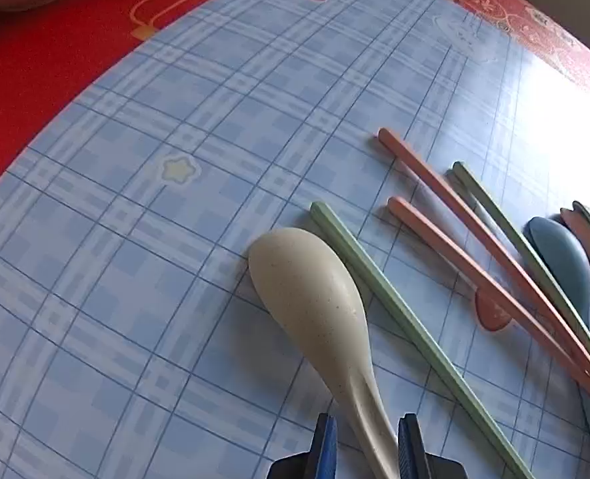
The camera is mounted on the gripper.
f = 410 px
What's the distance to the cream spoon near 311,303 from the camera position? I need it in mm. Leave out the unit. 143
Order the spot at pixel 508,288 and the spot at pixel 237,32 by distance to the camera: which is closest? spot at pixel 508,288
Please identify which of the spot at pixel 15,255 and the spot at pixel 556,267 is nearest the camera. spot at pixel 15,255
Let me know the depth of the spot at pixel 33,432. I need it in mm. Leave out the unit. 115
